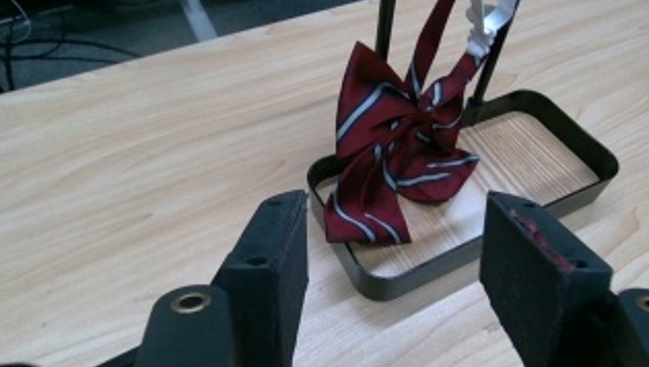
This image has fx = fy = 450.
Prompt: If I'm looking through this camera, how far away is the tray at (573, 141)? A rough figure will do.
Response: 321 mm.

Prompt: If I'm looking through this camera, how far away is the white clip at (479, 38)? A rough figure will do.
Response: 254 mm.

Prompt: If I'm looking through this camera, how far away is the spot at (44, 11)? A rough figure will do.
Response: 1591 mm.

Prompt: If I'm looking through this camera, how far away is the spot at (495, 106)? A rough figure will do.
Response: 340 mm.

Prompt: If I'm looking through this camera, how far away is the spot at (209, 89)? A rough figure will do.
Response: 387 mm.

